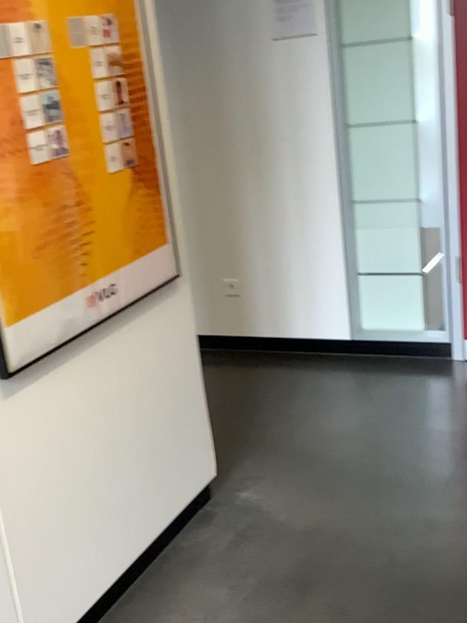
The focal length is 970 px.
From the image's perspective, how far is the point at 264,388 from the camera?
4.39 metres

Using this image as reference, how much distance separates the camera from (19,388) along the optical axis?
2414 mm

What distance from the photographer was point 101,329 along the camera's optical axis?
2.75 meters

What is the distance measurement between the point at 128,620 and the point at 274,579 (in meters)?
0.45

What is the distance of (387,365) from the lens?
4463mm

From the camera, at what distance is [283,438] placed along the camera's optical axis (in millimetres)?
3857

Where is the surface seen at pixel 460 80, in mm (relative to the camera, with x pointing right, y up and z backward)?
(944, 963, -4113)

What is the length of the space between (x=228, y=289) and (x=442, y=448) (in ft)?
5.32

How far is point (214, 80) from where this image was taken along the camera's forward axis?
458 centimetres

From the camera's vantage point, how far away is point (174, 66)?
181 inches

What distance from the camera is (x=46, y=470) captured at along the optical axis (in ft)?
8.29

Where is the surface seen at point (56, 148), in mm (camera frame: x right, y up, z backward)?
(-457, 420, -2497)

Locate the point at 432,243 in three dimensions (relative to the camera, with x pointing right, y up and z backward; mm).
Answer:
(905, 307, -4456)

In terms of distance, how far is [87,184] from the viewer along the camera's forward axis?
8.67ft
